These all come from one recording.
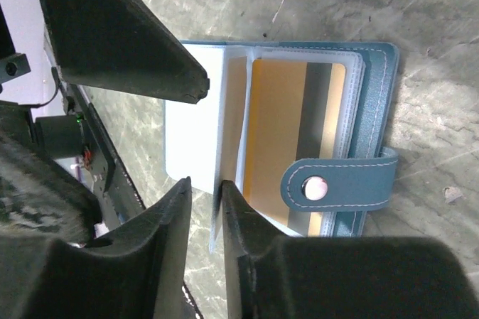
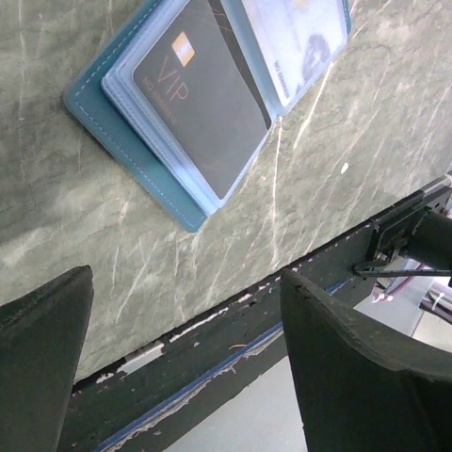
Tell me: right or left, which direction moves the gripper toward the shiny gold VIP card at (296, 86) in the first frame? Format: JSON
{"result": "right"}
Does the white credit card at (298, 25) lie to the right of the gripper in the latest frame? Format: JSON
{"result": true}
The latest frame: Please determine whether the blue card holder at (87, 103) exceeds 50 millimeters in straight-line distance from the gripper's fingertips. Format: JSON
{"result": true}
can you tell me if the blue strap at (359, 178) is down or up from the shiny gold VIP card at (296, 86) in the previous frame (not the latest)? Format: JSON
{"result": "down"}
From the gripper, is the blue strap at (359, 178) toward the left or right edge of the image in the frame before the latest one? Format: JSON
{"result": "right"}
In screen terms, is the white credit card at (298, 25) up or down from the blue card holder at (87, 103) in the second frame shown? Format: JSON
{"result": "up"}
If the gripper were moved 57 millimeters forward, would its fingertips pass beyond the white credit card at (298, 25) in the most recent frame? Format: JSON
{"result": false}
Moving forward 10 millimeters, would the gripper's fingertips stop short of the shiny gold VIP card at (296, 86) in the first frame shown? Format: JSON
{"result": true}
